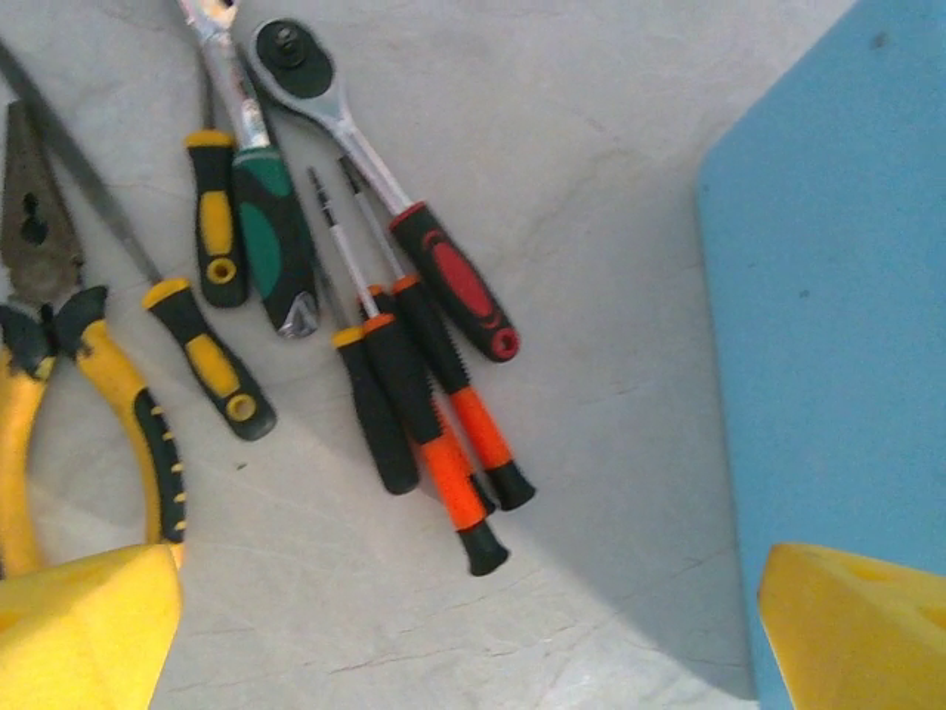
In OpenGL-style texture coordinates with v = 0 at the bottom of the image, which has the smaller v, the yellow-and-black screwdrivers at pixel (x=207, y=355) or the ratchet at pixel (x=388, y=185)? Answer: the yellow-and-black screwdrivers
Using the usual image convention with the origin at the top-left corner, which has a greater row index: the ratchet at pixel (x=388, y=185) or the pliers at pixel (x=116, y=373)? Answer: the pliers
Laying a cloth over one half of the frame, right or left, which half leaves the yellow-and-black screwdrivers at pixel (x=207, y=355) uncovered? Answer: right
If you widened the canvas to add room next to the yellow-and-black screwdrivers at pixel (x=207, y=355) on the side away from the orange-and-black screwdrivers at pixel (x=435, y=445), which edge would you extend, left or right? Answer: left
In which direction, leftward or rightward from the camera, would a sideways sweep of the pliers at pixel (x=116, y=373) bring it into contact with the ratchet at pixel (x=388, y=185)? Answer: rightward
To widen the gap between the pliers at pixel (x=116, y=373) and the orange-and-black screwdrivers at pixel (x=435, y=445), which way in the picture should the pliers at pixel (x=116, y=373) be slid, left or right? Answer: left
